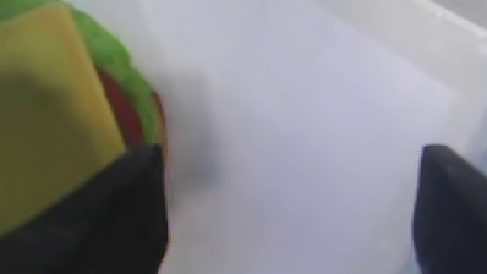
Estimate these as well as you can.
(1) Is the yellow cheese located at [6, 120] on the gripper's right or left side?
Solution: left
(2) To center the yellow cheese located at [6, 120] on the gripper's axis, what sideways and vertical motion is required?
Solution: left 3.8 inches; down 0.9 inches
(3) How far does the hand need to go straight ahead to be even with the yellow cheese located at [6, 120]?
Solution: 3.0 inches
